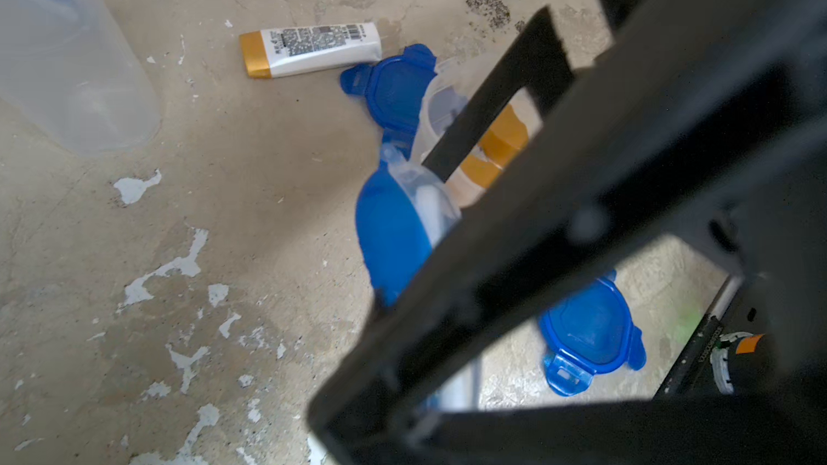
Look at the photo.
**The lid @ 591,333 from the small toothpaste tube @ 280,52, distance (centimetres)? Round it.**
~34 centimetres

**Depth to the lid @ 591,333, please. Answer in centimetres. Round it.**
31 centimetres from the camera.

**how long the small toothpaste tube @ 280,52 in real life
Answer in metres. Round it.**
Somewhere around 0.12 metres.

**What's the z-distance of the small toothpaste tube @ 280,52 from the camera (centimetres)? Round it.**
Depth: 31 centimetres.

